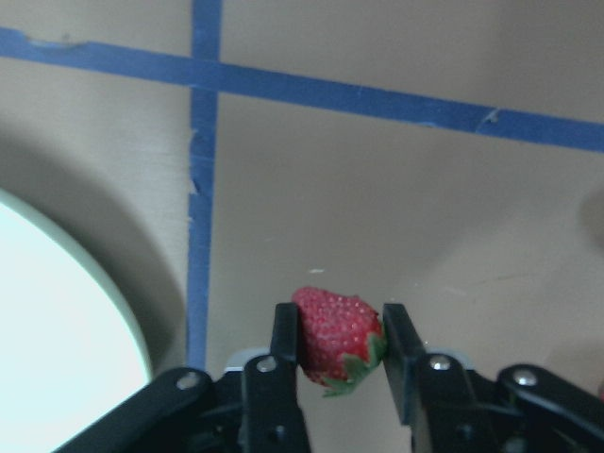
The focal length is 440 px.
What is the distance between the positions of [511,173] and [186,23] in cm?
12.4

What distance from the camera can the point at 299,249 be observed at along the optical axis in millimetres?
182

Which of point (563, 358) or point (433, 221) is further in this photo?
point (563, 358)

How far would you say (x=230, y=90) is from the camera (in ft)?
0.504

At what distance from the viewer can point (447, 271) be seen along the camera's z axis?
18.2cm

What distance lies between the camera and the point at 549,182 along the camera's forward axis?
0.162m

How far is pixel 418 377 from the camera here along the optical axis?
110 mm

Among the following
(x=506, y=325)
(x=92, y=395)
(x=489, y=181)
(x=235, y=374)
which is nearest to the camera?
(x=235, y=374)

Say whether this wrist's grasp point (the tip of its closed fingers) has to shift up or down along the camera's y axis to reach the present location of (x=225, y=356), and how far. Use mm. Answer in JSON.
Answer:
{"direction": "down", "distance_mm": 24}

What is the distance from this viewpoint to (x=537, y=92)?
0.147m

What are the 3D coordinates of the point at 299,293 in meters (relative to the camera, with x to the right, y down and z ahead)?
(-0.004, 0.025, 0.158)

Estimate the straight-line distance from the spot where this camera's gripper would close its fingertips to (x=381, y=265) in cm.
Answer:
3.7

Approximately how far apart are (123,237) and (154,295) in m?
0.031

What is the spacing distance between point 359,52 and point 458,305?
0.367ft

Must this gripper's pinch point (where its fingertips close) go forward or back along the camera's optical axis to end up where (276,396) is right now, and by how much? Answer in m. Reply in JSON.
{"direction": "back", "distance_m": 0.064}

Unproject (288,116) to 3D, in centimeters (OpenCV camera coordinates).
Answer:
(-0.8, -3.9, 15.7)

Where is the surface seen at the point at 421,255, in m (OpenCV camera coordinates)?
(0.045, 0.012, 0.179)

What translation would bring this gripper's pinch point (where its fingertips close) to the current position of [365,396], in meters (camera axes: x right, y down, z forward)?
(0.016, 0.046, 0.059)

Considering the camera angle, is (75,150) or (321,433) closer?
(75,150)

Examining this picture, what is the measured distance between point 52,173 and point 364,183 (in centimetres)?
12.2

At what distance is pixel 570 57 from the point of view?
0.142 metres

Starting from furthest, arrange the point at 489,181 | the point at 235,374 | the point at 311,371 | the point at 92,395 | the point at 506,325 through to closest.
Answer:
1. the point at 92,395
2. the point at 506,325
3. the point at 489,181
4. the point at 311,371
5. the point at 235,374

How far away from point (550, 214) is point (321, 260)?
0.090 m

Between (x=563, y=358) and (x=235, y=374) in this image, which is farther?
(x=563, y=358)

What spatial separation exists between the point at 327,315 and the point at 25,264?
0.423ft

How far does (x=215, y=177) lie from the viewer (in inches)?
6.68

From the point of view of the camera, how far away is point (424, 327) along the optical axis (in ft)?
0.643
